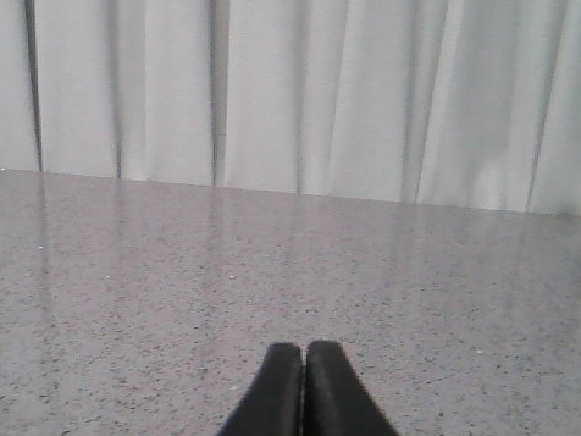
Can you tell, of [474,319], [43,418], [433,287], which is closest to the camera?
[43,418]

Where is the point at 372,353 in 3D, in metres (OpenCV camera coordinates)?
(0.055, 0.091, 0.405)

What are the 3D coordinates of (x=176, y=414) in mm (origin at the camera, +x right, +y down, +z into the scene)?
(-61, 106, 323)

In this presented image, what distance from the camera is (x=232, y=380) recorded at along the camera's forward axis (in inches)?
14.14

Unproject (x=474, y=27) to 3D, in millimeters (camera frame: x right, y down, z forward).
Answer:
(222, -231, 742)

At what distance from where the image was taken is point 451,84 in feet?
2.477

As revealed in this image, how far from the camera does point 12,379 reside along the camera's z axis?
0.344m

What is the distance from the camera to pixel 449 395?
36.5 centimetres

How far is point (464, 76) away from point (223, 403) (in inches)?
22.29

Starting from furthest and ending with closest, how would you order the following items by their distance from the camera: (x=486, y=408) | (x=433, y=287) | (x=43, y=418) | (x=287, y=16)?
1. (x=287, y=16)
2. (x=433, y=287)
3. (x=486, y=408)
4. (x=43, y=418)

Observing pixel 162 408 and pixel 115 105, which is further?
pixel 115 105

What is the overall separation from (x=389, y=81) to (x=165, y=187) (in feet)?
1.053

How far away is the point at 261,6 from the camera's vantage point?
2.456 ft

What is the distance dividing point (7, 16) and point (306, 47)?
387 mm

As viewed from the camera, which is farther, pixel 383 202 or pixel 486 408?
pixel 383 202

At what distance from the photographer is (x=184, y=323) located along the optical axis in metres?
0.425

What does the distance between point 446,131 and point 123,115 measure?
0.429 metres

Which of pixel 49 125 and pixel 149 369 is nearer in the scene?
pixel 149 369

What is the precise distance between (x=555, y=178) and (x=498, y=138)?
0.289ft

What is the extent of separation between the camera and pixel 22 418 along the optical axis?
0.311 meters

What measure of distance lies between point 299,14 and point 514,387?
1.782ft

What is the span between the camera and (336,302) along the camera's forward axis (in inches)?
18.94

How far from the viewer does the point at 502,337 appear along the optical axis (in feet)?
1.457
